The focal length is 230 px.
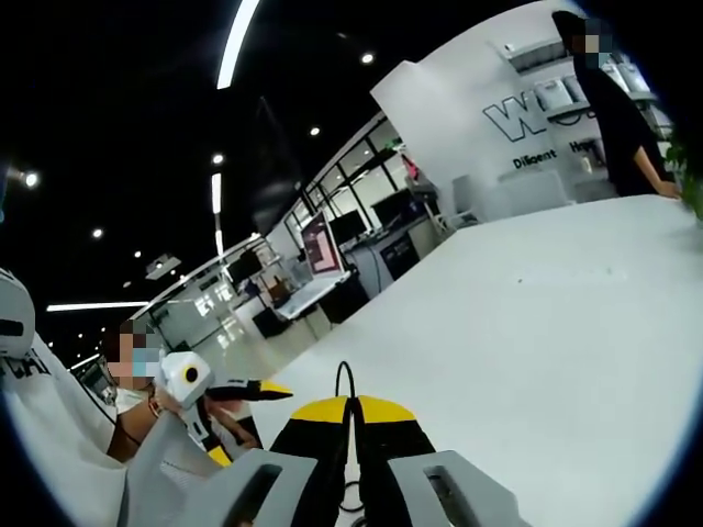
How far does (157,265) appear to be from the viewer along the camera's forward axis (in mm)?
3166

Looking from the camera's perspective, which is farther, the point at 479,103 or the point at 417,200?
the point at 417,200

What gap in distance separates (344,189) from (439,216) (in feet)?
7.806

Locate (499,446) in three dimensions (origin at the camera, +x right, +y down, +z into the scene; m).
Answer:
(0.155, 0.174, 0.163)

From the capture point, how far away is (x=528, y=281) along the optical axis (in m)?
0.394

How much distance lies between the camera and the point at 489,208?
1.707 metres

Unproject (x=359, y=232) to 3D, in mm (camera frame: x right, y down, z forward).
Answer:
(79, -636, 2879)

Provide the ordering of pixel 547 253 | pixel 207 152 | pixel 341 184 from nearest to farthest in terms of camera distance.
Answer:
1. pixel 547 253
2. pixel 207 152
3. pixel 341 184

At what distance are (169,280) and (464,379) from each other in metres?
6.030

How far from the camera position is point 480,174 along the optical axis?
6.095 feet

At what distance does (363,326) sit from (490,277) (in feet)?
1.195

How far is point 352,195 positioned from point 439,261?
3.680m

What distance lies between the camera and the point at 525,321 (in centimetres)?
30.9

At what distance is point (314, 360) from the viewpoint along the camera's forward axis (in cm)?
57.2

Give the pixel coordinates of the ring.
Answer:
(345, 387)

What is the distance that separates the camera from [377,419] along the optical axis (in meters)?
0.079

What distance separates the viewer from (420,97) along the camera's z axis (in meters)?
1.793

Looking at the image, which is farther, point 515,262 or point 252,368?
point 252,368
